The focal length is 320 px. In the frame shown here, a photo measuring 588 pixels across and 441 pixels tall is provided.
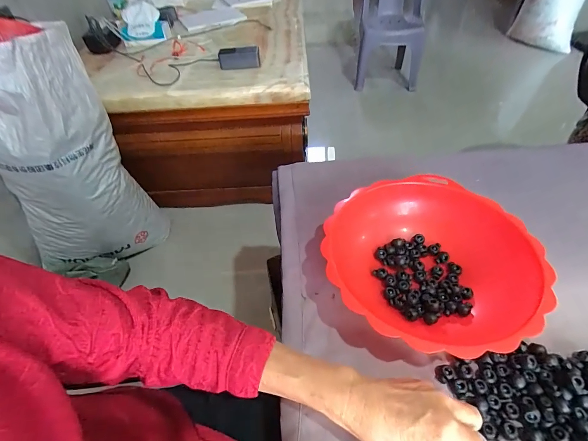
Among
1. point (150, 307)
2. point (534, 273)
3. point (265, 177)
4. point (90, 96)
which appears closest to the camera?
point (150, 307)

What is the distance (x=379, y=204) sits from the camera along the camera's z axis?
1.431 ft

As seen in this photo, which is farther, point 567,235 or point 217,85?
point 217,85

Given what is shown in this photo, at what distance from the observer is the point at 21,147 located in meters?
0.738

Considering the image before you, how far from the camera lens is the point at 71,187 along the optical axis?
0.825 m

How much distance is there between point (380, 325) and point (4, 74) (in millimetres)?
872

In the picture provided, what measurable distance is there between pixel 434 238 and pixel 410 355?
16.9 centimetres

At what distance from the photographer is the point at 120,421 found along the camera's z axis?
340 millimetres

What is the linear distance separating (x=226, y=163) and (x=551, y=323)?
102.4cm

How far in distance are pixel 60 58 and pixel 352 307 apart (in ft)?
2.972

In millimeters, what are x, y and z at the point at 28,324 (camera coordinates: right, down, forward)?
(-180, 71, 218)

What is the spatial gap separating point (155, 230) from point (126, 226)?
0.116 m

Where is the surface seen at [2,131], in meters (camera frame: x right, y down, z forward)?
(-0.658, -0.202, 0.724)

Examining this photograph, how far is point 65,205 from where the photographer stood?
0.848 m

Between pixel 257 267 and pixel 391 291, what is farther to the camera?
pixel 257 267

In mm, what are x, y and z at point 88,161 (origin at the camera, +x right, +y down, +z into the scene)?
(-540, -156, 846)

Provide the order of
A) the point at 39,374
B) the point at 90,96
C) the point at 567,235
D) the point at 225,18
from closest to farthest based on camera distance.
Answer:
the point at 39,374, the point at 567,235, the point at 90,96, the point at 225,18

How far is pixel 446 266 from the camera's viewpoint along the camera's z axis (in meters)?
0.430

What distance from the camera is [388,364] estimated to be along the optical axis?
355 millimetres

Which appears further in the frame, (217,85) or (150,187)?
(150,187)

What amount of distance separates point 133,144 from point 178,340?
0.995 metres

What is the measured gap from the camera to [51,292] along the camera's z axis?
0.785 feet

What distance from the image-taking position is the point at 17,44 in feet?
2.198
